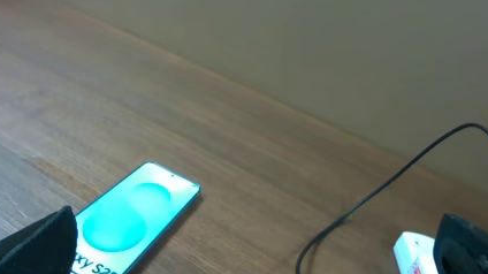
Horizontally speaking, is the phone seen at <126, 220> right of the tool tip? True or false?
false
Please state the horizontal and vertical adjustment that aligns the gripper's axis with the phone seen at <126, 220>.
left 112 mm, down 158 mm
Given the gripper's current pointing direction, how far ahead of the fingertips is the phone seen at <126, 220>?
171 mm
